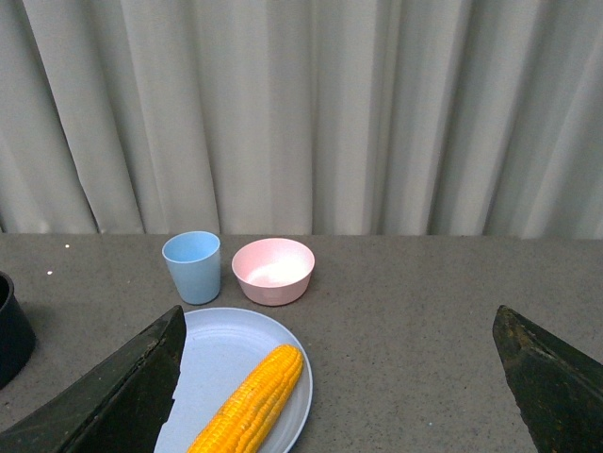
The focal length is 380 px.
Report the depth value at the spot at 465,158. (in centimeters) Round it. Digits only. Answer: 65
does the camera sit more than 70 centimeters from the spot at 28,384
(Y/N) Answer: N
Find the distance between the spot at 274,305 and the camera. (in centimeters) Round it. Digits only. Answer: 53
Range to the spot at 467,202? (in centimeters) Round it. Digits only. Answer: 68
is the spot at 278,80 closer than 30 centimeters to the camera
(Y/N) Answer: N
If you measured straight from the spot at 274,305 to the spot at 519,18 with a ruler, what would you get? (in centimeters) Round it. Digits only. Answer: 53
